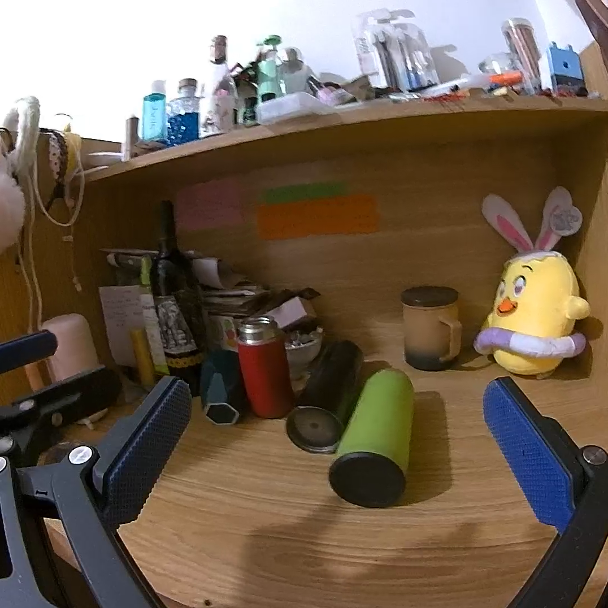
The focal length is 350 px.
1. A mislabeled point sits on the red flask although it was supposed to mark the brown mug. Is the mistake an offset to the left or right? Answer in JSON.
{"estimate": "left"}
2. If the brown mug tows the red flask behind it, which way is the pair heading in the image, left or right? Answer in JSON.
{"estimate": "right"}
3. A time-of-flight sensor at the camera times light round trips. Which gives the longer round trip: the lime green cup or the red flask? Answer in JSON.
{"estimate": "the red flask"}
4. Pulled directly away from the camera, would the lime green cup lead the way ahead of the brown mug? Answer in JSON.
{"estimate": "no"}
